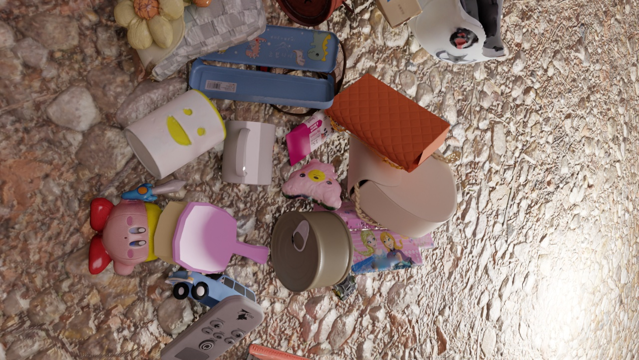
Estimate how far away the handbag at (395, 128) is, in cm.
74.9
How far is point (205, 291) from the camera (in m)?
0.653
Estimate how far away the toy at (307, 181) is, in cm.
77.3
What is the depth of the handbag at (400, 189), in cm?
81.4
